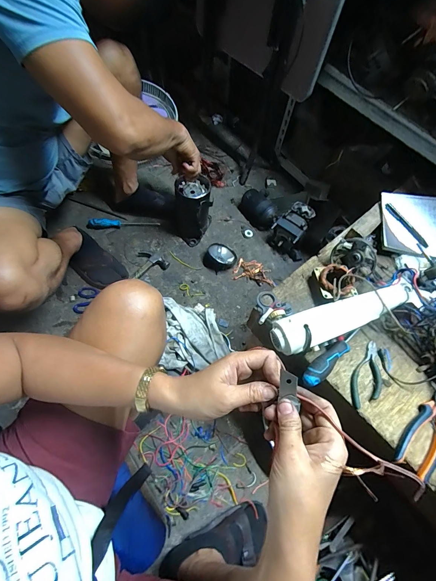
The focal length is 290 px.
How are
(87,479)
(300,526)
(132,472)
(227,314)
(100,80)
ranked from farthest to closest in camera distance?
1. (227,314)
2. (132,472)
3. (100,80)
4. (87,479)
5. (300,526)

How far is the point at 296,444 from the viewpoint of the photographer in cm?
26.7

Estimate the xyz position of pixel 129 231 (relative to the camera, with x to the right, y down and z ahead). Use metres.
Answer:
(-0.322, -0.214, 1.042)

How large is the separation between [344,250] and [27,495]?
2.154 ft

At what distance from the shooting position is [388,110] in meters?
0.825

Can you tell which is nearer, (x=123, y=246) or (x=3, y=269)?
(x=3, y=269)

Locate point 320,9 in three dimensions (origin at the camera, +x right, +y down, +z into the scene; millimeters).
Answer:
(270, -740, 765)

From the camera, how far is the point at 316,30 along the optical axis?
0.812 meters

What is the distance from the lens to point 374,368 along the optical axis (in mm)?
551

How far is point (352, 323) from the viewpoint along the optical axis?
531mm

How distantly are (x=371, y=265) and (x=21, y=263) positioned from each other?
27.53 inches

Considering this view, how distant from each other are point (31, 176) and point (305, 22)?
0.830 meters

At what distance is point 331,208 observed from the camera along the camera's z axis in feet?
3.496

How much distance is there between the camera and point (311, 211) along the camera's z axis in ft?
3.267

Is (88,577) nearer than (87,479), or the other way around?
(88,577)

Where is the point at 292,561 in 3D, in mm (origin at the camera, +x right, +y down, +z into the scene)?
(59, 216, 230)

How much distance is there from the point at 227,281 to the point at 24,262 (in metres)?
0.609

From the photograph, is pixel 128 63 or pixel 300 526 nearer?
pixel 300 526

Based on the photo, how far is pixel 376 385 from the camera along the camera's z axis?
1.747ft

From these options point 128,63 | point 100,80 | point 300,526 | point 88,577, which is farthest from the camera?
point 128,63

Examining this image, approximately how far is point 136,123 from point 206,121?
104.7 centimetres

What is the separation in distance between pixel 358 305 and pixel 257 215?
631 mm

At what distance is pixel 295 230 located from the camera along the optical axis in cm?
99.5
